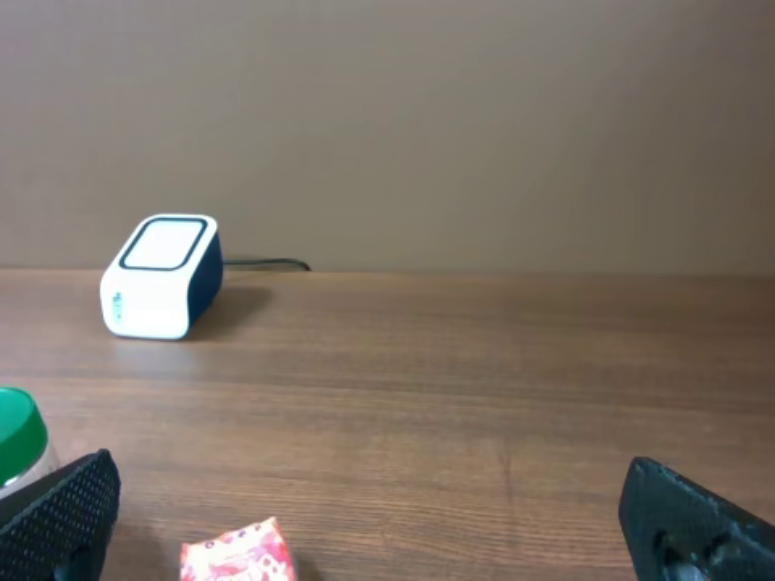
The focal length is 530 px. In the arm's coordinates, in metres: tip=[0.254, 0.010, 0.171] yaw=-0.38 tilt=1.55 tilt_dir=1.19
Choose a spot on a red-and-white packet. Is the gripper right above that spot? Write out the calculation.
Red-and-white packet: pixel (242, 555)
Spot straight below the gripper: below the picture
Error right in the picture ≈ -0.065 m
Error up in the picture ≈ 0.102 m
Picture right, in the arm's axes = (cos(yaw), sin(yaw)) = (cos(-0.38), sin(-0.38)) = (0.929, -0.371)
Picture up, in the arm's axes = (-sin(yaw), cos(yaw)) = (0.371, 0.929)
Move = error right × picture right + error up × picture up = -0.065 × (0.929, -0.371) + 0.102 × (0.371, 0.929) = (-0.023, 0.119) m
New position = tip + move = (0.254, 0.010) + (-0.023, 0.119) = (0.231, 0.129) m
Length of the move = √((-0.023)² + 0.119²) = 0.121 m
Lined up (within 0.02 m)? 0.121 ≥ 0.02, so no
